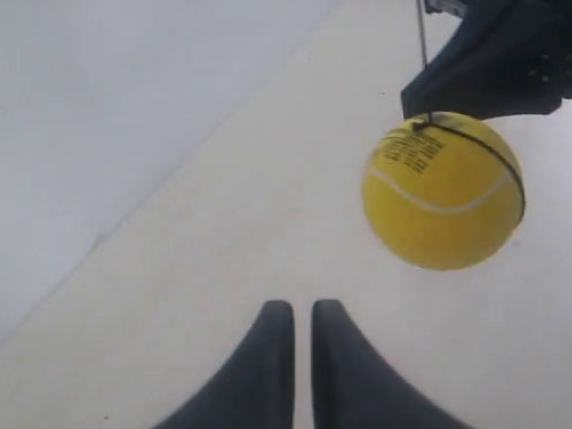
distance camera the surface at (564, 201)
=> 42.2 centimeters.
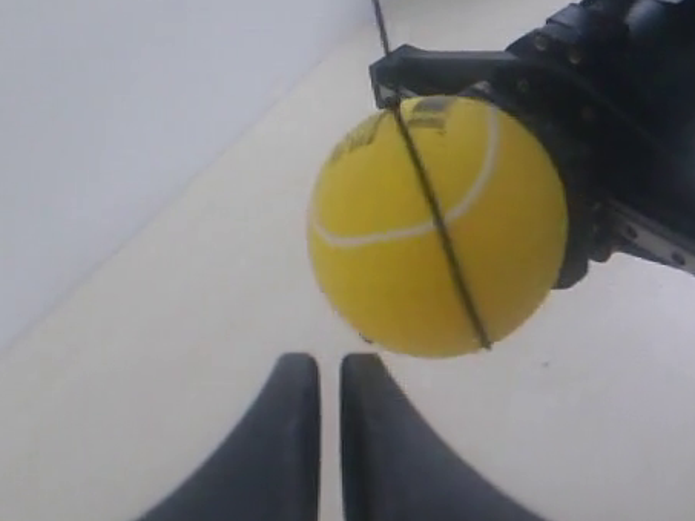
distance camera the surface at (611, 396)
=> 36.7 centimeters.
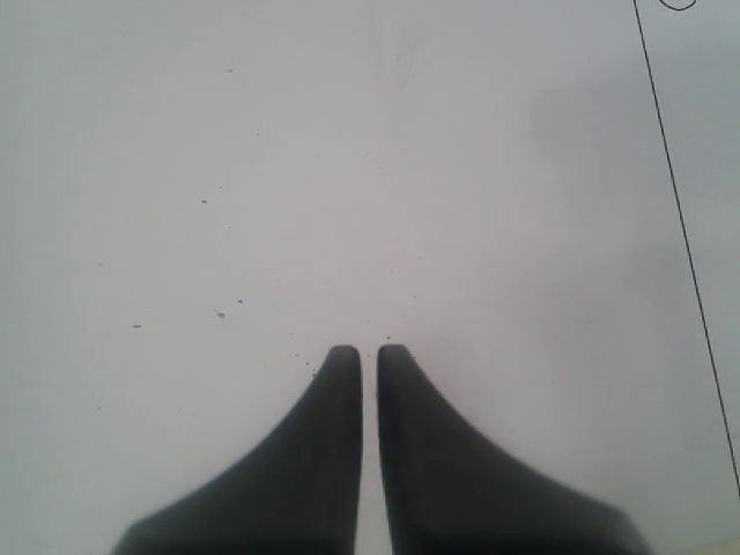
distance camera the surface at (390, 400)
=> 9.3 centimeters.
